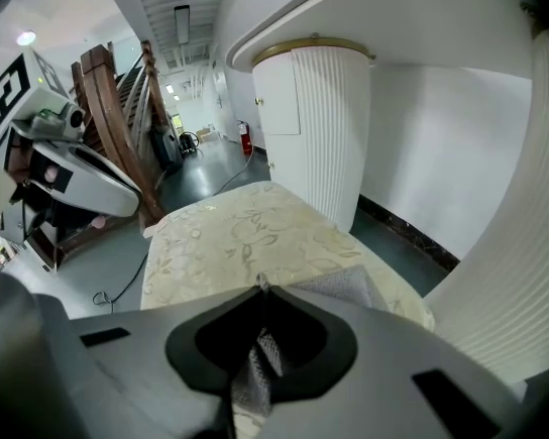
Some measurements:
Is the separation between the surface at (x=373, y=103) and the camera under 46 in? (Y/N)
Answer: Y
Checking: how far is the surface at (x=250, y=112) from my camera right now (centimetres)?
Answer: 171.0
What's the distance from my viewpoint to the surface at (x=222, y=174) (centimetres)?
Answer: 156.8
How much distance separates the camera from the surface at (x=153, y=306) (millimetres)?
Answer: 110
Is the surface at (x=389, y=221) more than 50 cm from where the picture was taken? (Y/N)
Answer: Y
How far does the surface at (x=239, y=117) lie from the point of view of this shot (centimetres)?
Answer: 211.4
